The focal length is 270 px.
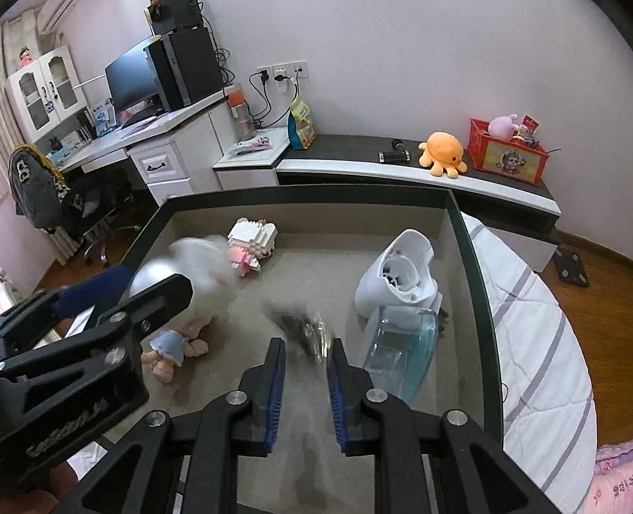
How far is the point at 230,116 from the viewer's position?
1.126 metres

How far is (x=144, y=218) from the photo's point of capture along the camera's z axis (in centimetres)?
168.5

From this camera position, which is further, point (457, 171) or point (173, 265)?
point (457, 171)

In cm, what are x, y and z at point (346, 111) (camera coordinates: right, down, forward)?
(14.3, -68.1, 111.4)

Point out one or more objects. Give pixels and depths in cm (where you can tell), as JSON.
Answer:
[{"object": "dark toothed strip", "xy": [303, 327], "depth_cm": 17.2}, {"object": "striped bedding", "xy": [538, 330]}, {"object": "clear blue container", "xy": [403, 347]}, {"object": "tray", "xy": [477, 286], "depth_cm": 14.1}]

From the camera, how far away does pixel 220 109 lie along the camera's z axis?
41.10 inches

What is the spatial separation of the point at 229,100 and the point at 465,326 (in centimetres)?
131.2

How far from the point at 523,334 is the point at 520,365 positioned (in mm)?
28

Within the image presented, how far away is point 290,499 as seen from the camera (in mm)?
108

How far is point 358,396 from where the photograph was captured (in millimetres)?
74

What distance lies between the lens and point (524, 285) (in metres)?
0.189

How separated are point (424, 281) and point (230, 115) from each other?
1.282 meters

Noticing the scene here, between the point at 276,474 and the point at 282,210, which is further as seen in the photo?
the point at 282,210

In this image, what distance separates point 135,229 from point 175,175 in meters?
0.897

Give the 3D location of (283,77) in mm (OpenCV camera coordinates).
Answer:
(-140, -841, 1035)

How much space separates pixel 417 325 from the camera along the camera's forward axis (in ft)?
0.403

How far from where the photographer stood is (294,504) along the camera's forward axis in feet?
0.348

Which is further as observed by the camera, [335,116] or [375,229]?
[335,116]
